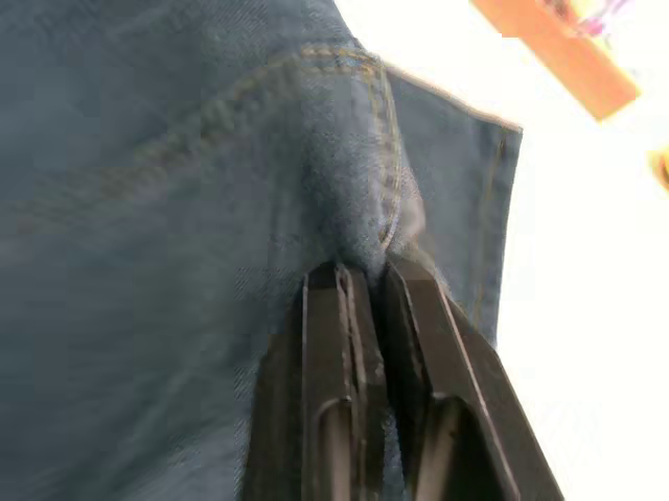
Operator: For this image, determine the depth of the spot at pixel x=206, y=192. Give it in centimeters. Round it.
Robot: 13 centimeters
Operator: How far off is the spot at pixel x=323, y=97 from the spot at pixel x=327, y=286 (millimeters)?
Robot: 54 millimeters
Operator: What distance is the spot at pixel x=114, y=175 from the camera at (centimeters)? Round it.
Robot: 14 centimeters
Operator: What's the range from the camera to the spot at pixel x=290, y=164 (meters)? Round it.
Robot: 0.11 meters
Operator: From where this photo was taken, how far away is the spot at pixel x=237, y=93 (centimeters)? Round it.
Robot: 13 centimeters
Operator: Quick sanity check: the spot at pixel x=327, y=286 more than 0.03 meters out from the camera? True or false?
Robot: true
